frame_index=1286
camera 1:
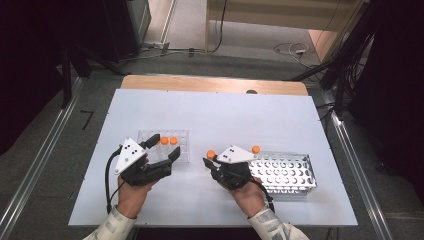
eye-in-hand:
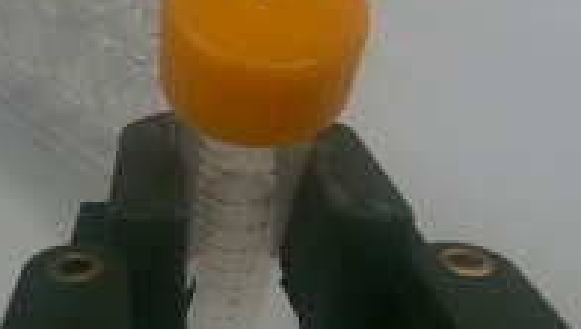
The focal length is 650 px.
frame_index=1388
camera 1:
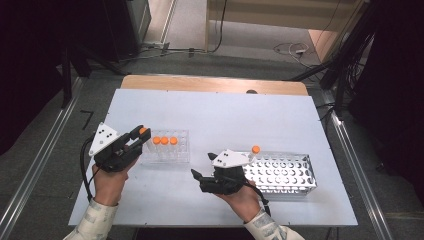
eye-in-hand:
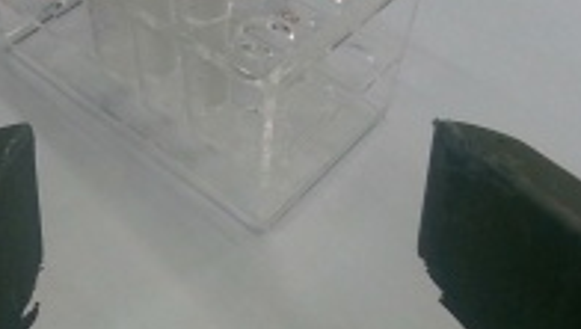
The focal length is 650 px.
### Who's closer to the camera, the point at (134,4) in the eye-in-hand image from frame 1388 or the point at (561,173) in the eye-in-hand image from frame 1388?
point at (561,173) in the eye-in-hand image from frame 1388

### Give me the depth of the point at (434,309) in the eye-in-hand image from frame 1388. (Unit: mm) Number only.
219

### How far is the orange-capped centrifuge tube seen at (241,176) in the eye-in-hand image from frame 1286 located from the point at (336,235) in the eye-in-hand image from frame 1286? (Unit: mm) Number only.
14

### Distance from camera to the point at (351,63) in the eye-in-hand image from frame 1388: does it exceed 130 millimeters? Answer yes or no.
Yes

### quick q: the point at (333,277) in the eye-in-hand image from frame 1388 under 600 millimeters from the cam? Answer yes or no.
Yes

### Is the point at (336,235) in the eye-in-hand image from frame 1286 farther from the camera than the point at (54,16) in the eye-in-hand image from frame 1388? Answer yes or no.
No

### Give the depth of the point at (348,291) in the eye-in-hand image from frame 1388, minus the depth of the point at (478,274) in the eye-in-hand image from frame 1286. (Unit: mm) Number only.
144

